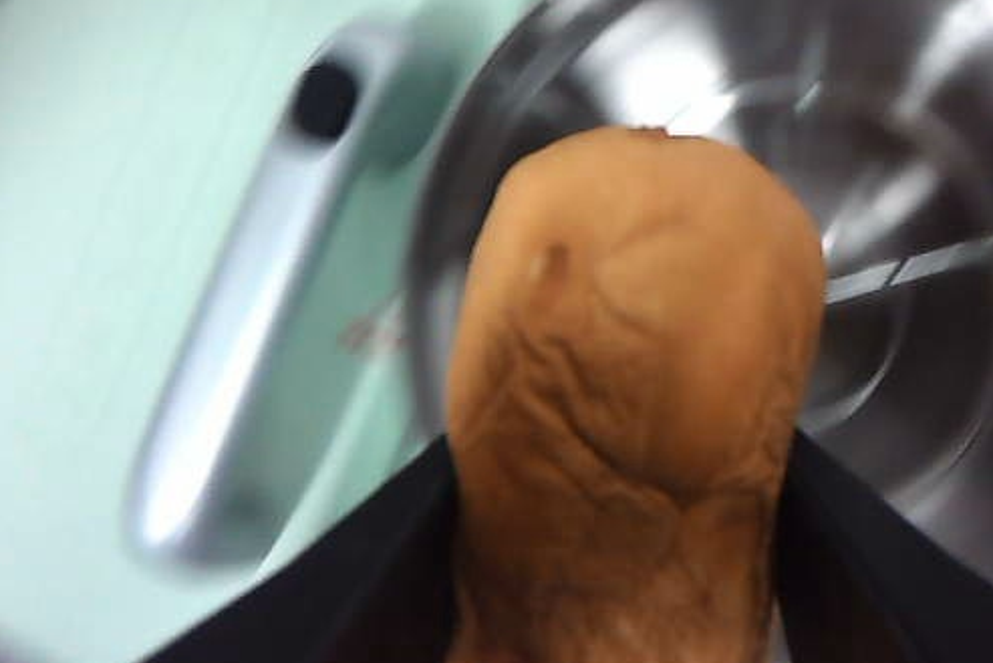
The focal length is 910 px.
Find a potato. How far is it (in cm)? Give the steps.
Position in the image: (633, 404)
Endpoints: (445, 411), (785, 465)
Size in the image = sqrt((785 - 445)^2 + (465 - 411)^2) = 344 px
True size: about 3.9 cm
Depth = focal length * true size / size in the image = 910 * 3.9 / 344 = 10.3 cm
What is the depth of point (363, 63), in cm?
20.9
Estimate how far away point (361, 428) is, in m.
0.247
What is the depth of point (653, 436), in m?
0.095
